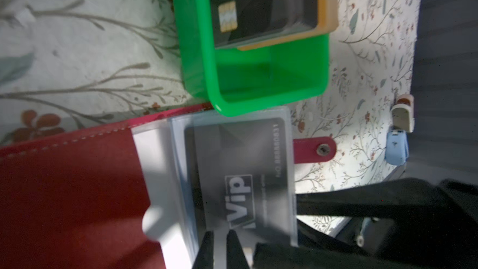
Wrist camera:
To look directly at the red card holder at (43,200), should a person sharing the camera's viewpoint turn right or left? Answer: left
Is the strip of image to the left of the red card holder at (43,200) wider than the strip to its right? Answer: no
